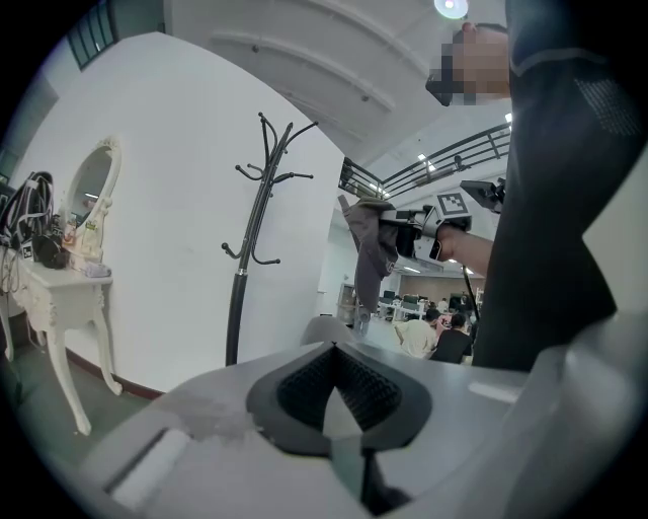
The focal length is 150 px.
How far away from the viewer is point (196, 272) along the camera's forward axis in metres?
0.656

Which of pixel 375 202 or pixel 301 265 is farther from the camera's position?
pixel 301 265

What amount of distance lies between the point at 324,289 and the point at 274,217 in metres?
3.492

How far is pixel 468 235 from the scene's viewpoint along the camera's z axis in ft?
0.771

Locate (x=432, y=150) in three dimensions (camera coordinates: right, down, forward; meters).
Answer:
(3.542, -3.768, 3.851)

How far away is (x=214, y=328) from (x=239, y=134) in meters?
1.198

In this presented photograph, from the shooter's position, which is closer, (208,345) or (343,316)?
(208,345)

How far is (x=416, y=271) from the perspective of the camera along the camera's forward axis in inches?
232.42

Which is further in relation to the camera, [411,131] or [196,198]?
[411,131]

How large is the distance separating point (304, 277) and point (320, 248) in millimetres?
211

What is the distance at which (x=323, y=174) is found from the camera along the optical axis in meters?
1.011

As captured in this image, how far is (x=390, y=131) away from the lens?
356.7 centimetres

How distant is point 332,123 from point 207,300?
603.8cm

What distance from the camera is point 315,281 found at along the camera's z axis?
952 millimetres

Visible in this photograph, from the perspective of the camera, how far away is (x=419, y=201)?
8.407 ft

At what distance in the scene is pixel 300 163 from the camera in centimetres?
92.4

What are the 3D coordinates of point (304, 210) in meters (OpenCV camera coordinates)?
(-0.147, -0.327, 0.927)
